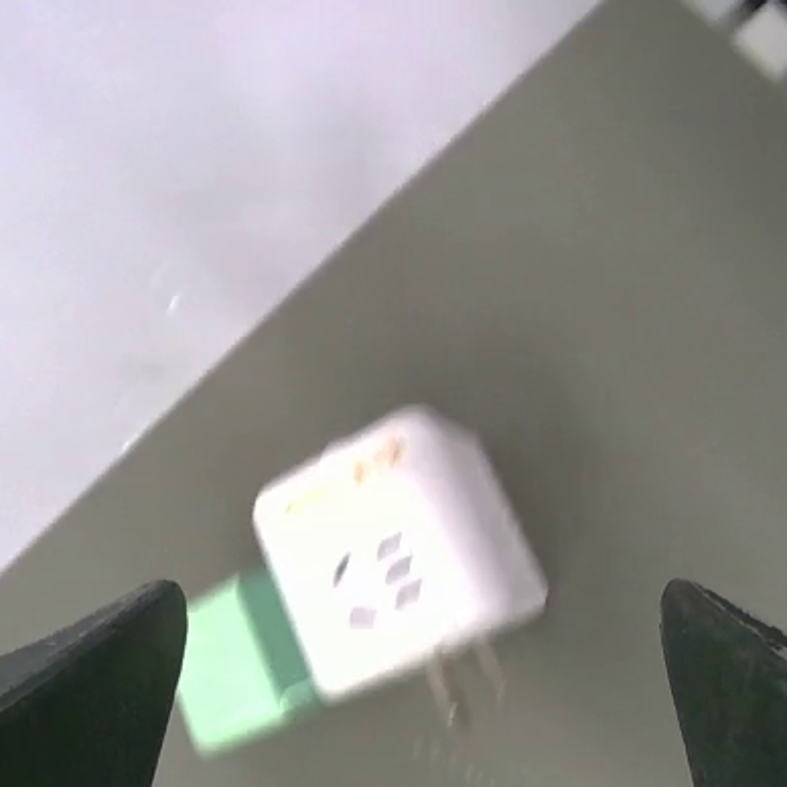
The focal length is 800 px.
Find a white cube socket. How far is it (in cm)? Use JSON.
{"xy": [398, 554], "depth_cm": 19.7}
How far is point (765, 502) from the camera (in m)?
0.225
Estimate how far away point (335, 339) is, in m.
0.275
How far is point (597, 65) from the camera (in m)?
0.255
